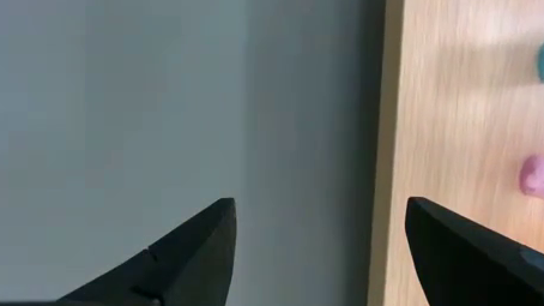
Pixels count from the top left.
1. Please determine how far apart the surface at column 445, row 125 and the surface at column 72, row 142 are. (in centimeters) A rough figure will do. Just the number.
16
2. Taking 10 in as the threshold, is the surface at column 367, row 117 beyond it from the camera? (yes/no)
no
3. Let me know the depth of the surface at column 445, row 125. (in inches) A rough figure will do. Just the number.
7
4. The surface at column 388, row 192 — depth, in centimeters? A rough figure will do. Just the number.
17
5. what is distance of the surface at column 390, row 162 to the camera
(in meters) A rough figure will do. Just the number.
0.17
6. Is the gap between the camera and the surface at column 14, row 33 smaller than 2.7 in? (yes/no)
no
